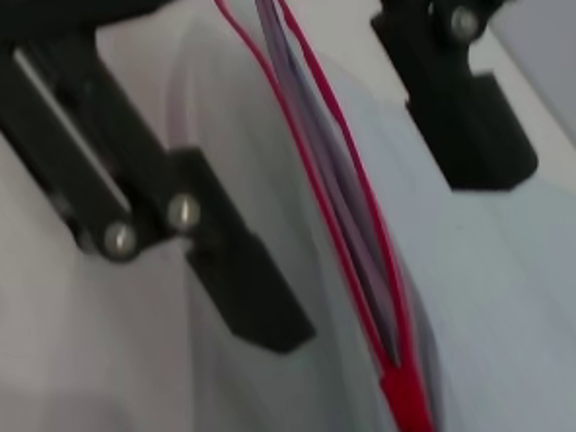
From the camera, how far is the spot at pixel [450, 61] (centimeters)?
18.4 centimeters.
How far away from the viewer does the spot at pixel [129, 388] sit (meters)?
0.306 meters.
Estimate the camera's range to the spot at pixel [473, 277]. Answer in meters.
0.402 meters.
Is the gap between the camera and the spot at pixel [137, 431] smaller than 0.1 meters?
No.
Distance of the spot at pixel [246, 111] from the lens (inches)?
15.4 inches.
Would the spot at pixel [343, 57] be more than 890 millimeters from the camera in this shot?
No.
